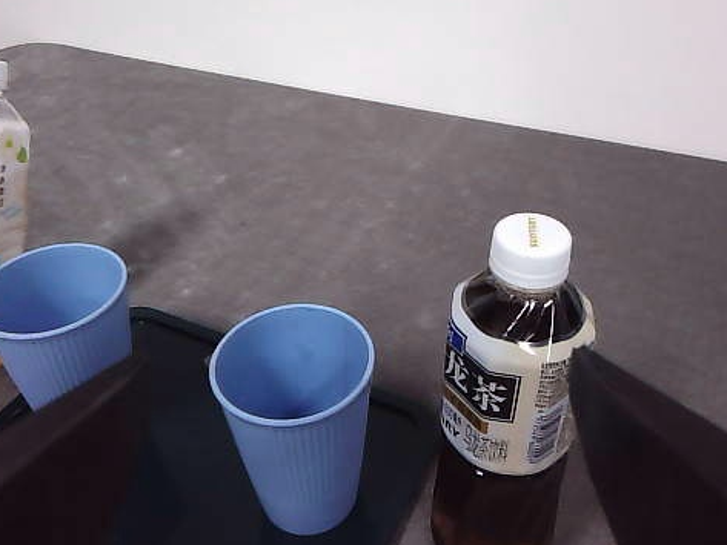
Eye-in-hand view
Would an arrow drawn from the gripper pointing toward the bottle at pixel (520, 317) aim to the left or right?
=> right
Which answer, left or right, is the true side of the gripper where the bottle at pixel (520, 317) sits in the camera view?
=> right
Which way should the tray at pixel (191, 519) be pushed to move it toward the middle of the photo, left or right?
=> right
